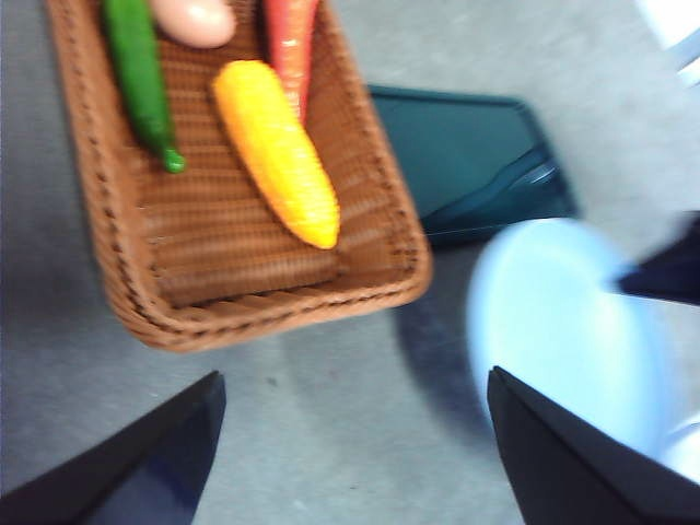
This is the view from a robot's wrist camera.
(1) Is a left pan the correct fix for the green pepper at pixel (127, 16) being off-centre?
Solution: Yes
(2) From the viewpoint of someone looking out from the camera, is the green pepper at pixel (127, 16) on their left or right?
Solution: Left
(3) Would moving the gripper left in the camera's view bring it closer to the yellow corn?
Solution: Yes
